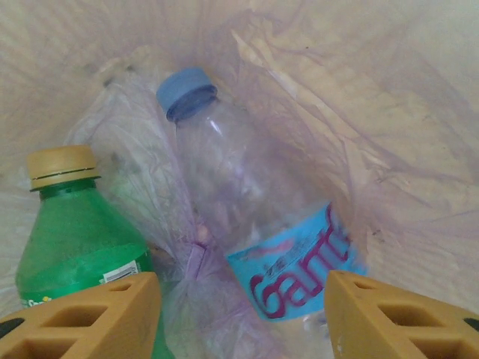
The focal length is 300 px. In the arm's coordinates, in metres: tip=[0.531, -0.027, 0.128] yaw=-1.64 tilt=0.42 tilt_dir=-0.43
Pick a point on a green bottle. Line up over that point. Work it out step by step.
Green bottle: at (75, 247)
Going straight down, the gripper lands at: (217, 218)
Offset right in the image ≈ -0.069 m
Offset up in the image ≈ 0.000 m
Image right, in the arm's axes = (cos(yaw), sin(yaw)) = (cos(-1.64), sin(-1.64)) = (-0.069, -0.998)
Image up, in the arm's axes = (-sin(yaw), cos(yaw)) = (0.998, -0.069)
Move = offset right × image right + offset up × image up = -0.069 × (-0.069, -0.998) + 0.000 × (0.998, -0.069) = (0.005, 0.069) m
New position = tip + move = (0.531, -0.027) + (0.005, 0.069) = (0.536, 0.042) m
Length of the move = √(0.005² + 0.069²) = 0.069 m
Already lined up (within 0.02 m)? 0.069 ≥ 0.02, so no
